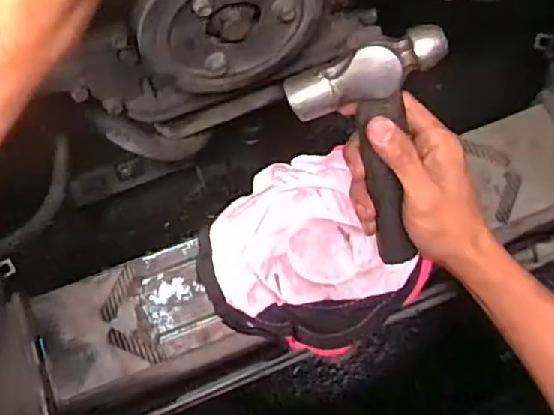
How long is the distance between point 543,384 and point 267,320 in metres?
0.22

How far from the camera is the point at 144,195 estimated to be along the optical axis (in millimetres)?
1037

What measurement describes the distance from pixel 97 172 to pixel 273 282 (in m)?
0.49

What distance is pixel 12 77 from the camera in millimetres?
218

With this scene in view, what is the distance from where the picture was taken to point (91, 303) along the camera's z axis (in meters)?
0.50

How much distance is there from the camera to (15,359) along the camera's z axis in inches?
19.29

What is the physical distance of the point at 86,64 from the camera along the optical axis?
0.51 meters

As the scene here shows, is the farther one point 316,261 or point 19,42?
point 316,261

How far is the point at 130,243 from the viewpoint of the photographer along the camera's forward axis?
104.7 cm

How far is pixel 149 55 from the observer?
46.6 cm

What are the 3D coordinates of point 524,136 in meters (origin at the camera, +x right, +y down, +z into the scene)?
(0.218, -0.063, 0.528)

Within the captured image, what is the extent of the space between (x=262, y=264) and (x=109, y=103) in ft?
0.70

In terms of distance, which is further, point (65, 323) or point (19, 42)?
point (65, 323)

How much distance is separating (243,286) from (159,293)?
7.1 cm

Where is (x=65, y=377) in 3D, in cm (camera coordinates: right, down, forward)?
(-16.7, 13.4, 47.8)

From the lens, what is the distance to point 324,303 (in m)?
0.48

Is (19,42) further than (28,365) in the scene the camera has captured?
No

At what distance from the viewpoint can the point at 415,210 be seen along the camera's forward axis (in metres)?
0.42

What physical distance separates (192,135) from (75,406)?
304 mm

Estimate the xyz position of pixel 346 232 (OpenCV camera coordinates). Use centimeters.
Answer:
(5.7, 2.1, 49.3)

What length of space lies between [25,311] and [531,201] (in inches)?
17.03

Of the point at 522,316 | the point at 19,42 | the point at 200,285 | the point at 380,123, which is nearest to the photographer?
the point at 19,42

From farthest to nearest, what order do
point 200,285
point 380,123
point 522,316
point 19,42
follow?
point 200,285 > point 522,316 > point 380,123 > point 19,42
